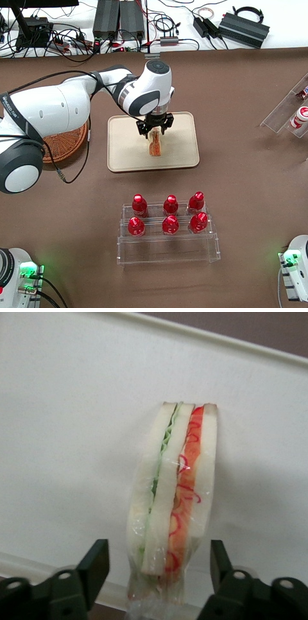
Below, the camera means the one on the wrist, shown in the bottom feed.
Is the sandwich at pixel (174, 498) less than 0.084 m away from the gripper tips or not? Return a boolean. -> True
